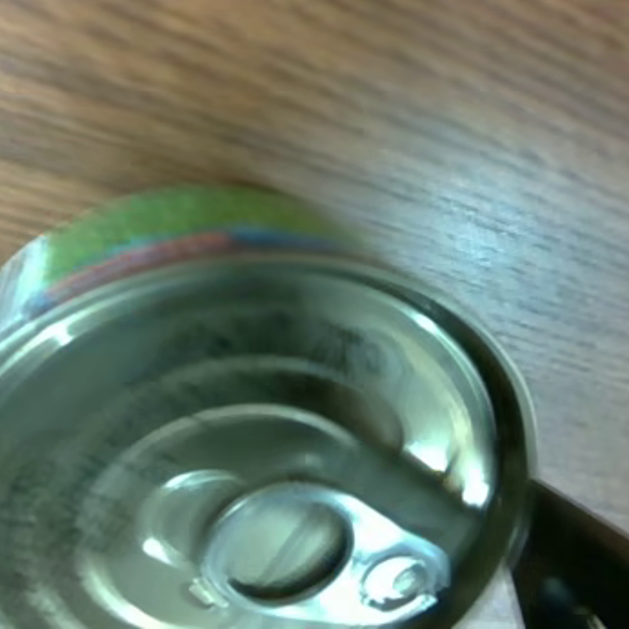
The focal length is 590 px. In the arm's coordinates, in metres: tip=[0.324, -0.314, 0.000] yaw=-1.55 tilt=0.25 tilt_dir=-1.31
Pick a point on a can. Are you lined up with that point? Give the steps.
Can: pixel (220, 448)
Where the gripper would land: (242, 511)
Error right in the image ≈ -0.006 m
Error up in the image ≈ 0.026 m
Image right, in the arm's axes = (cos(yaw), sin(yaw)) = (cos(-1.55), sin(-1.55)) = (0.021, -1.000)
Image up, in the arm's axes = (-sin(yaw), cos(yaw)) = (1.000, 0.021)
Move = error right × image right + error up × image up = -0.006 × (0.021, -1.000) + 0.026 × (1.000, 0.021) = (0.026, 0.007) m
Target = tip + move = (0.324, -0.314) + (0.026, 0.007) = (0.350, -0.307) m
Length of the move = √(0.026² + 0.007²) = 0.027 m
Lined up (within 0.02 m)? 0.027 ≥ 0.02, so no
